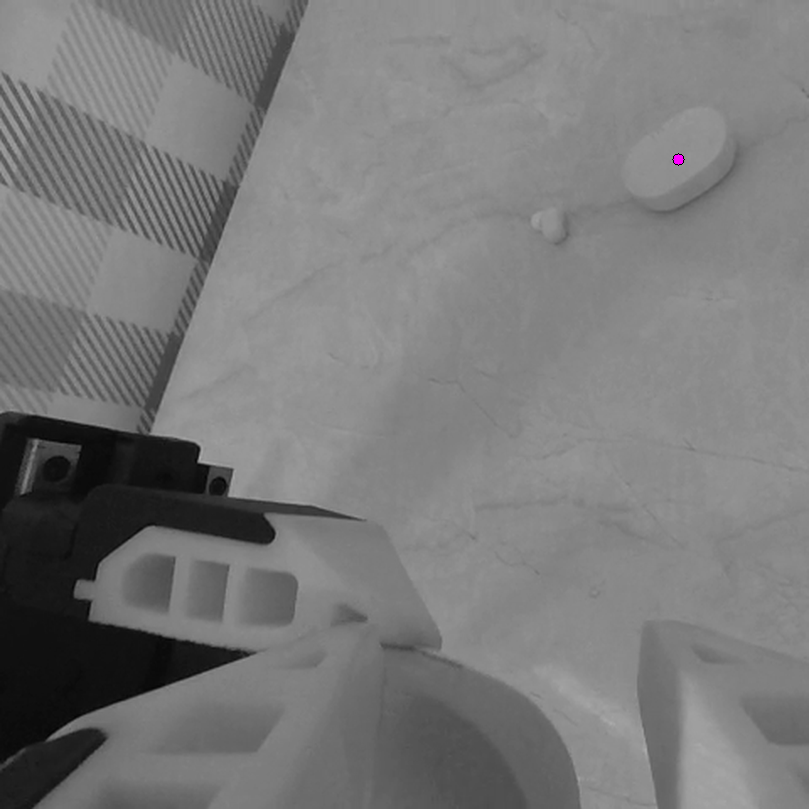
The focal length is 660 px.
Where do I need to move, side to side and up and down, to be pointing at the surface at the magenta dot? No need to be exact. Right: 93 mm, up: 36 mm.
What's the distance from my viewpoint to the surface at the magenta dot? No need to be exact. 350 mm.
